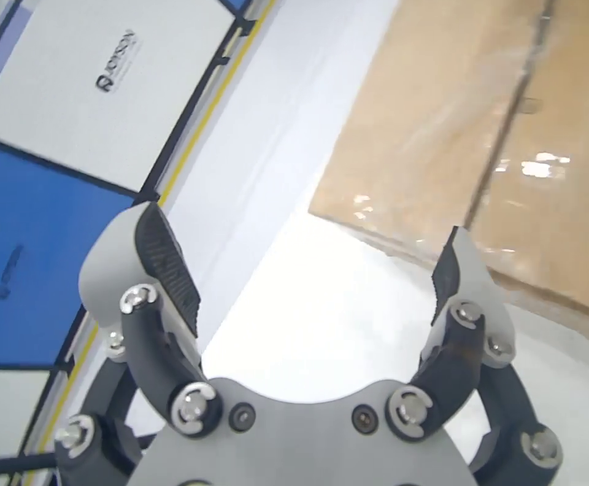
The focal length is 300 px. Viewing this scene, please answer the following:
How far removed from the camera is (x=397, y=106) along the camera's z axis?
194 millimetres

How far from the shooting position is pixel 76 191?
1827 mm

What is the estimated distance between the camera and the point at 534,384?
0.245 meters

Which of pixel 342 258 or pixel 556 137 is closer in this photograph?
pixel 556 137

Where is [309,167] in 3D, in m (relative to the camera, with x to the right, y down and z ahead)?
(0.068, -0.333, 1.277)

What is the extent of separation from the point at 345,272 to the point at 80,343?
2.642 meters

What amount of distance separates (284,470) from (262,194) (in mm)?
1422

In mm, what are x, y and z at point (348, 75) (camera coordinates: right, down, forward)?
(250, -773, 1272)

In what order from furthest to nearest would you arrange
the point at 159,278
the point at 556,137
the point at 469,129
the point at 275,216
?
the point at 275,216, the point at 469,129, the point at 556,137, the point at 159,278

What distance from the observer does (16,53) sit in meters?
1.376

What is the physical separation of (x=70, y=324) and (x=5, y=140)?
1324mm

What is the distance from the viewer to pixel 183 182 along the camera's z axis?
1981mm

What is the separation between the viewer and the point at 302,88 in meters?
1.459

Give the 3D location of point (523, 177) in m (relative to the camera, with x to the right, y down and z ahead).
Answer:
(0.111, -0.031, 0.134)

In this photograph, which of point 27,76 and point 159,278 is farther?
point 27,76

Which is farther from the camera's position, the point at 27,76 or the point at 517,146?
the point at 27,76

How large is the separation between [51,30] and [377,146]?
213.6cm

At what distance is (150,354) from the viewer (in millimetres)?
75

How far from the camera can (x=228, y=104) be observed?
189.1cm

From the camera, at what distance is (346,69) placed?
4.244 feet

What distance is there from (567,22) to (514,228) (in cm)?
12.2

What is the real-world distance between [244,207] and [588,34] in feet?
4.710

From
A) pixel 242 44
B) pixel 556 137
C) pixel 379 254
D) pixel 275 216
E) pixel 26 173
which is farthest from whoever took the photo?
pixel 242 44
